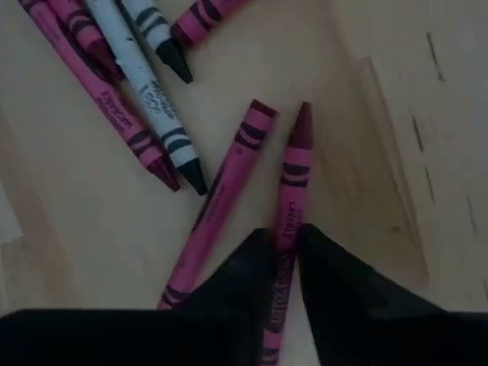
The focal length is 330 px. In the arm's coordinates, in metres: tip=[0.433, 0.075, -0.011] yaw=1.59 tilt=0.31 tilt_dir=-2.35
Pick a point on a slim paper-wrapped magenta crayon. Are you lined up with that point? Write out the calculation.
Slim paper-wrapped magenta crayon: pixel (297, 166)
Going straight down, the gripper lands at: (280, 240)
Gap right in the picture ≈ 0.006 m
Gap up in the picture ≈ 0.026 m
Picture right, in the arm's axes = (cos(yaw), sin(yaw)) = (cos(1.59), sin(1.59)) = (-0.019, 1.000)
Picture up, in the arm's axes = (-sin(yaw), cos(yaw)) = (-1.000, -0.019)
Move = gap right × picture right + gap up × picture up = 0.006 × (-0.019, 1.000) + 0.026 × (-1.000, -0.019) = (-0.026, 0.006) m
New position = tip + move = (0.433, 0.075) + (-0.026, 0.006) = (0.407, 0.081) m
Distance to move = √((-0.026)² + 0.006²) = 0.027 m
Lined up (within 0.02 m)? 0.027 ≥ 0.02, so no
